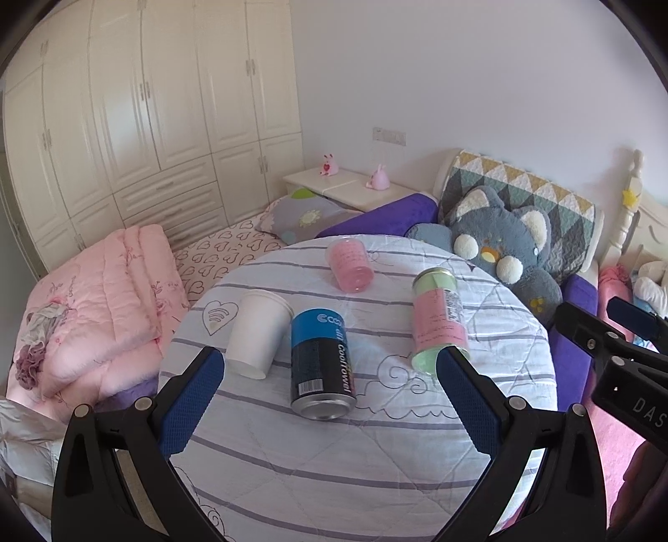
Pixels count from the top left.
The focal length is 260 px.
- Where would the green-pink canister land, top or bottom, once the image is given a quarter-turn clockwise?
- Bottom.
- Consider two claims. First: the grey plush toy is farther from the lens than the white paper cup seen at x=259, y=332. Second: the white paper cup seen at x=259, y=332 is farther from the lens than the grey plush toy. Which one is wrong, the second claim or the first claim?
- The second claim.
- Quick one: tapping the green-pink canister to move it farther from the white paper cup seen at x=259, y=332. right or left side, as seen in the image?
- Left.
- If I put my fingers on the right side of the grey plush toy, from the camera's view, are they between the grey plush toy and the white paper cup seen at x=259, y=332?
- No.
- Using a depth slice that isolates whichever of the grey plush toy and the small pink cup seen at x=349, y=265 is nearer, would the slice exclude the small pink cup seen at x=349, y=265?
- No.
